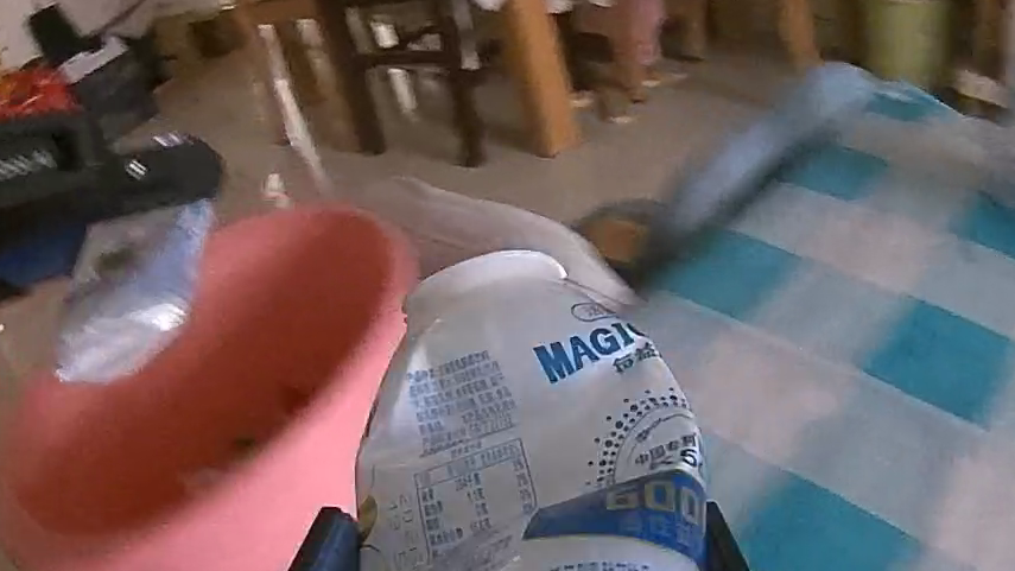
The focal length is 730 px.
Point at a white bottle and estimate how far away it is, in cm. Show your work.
Location: (531, 451)
Opposite edges: (361, 509), (704, 494)
Apparent size = √((704 - 361)² + (509 - 494)²) = 343 px
Real size ≈ 5.5 cm
Distance from the camera = focal length · real size / apparent size = 730 · 5.5 / 343 = 11.7 cm
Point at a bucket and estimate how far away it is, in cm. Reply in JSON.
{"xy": [907, 21], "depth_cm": 119.7}
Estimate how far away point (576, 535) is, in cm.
9.7
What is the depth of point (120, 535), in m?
0.210
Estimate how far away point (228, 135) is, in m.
2.181
